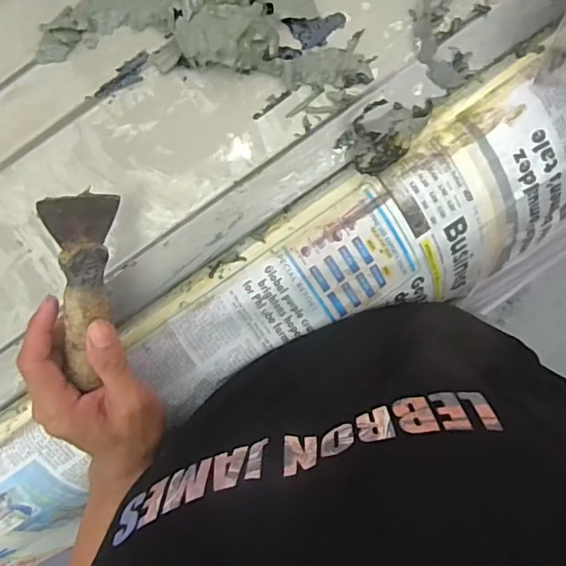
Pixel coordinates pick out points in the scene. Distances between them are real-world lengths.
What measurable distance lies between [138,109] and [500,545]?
17.32 inches

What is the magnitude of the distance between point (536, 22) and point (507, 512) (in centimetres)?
38.4

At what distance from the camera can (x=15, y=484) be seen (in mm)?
430

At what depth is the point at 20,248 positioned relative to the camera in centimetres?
39.6

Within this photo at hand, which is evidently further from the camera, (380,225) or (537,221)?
(537,221)

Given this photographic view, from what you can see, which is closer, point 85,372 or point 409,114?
point 85,372

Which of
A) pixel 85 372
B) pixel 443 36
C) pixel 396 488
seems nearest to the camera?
pixel 85 372

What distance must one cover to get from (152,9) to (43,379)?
26.3 centimetres

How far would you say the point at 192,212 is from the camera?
0.401m

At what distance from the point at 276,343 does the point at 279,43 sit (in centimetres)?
22.8

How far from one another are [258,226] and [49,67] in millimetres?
189

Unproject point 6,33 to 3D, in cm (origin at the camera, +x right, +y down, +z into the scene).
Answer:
(-19.8, -17.9, 37.0)

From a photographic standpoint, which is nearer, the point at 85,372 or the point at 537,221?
the point at 85,372

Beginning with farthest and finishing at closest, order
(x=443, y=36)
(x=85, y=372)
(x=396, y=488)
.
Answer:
(x=396, y=488) → (x=443, y=36) → (x=85, y=372)

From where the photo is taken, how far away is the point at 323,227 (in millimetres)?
407

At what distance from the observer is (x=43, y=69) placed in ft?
1.223

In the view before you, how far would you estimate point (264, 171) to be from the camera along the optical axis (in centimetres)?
39.5

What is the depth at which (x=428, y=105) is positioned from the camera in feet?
1.300

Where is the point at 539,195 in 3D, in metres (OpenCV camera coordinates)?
(0.214, -0.073, 0.431)

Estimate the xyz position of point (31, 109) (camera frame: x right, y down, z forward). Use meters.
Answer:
(-0.183, -0.126, 0.376)

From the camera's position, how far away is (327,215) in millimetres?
410

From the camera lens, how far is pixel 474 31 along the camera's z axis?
0.387 m

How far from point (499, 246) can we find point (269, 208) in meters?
0.227
